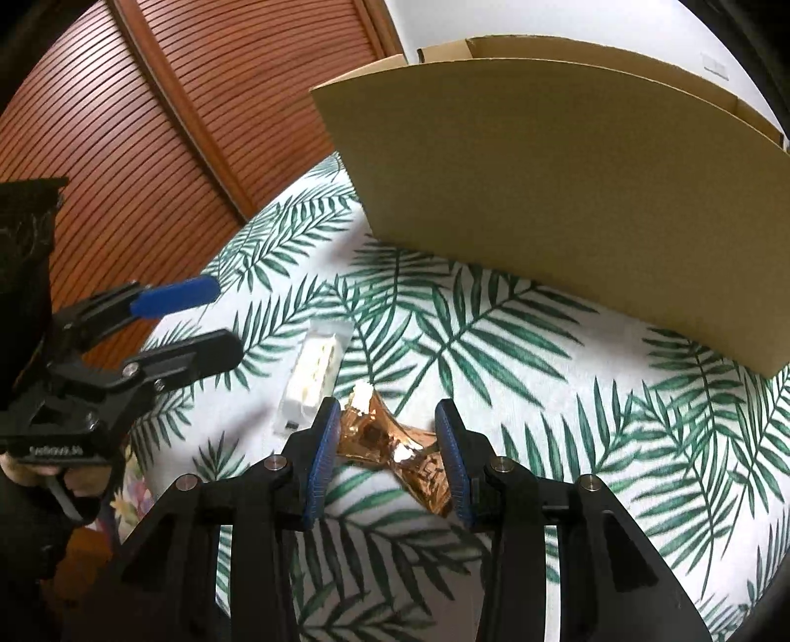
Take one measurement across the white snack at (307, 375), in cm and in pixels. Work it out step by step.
Physical size ≈ 2.5 cm
Edges: (291, 370), (334, 385)
Size in the image = √((334 - 291)² + (385 - 370)²) = 46 px
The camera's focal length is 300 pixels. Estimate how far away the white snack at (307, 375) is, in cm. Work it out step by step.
Depth = focal length × physical size / size in the image = 300 × 2.5 / 46 = 16.3 cm
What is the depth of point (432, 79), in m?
0.089
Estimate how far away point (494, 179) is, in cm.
11.8
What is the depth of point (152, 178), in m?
0.465
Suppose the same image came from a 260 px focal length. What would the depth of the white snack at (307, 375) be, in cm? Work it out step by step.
Depth = focal length × physical size / size in the image = 260 × 2.5 / 46 = 14.1 cm
